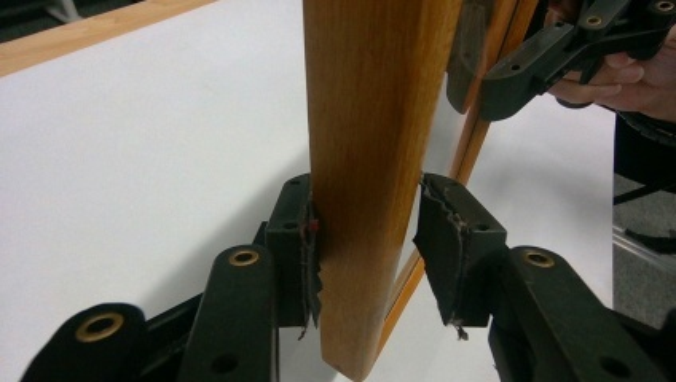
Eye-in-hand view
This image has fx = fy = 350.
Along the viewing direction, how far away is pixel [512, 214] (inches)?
Roughly 11.1 inches.
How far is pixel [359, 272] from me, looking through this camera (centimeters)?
Roughly 9.5 centimeters.
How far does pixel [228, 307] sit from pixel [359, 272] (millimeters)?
Roughly 44 millimeters.
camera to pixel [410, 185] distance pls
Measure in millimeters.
Roughly 77 millimeters.
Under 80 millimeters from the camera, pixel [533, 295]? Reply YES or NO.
YES.
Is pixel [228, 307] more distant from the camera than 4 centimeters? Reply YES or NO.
YES.
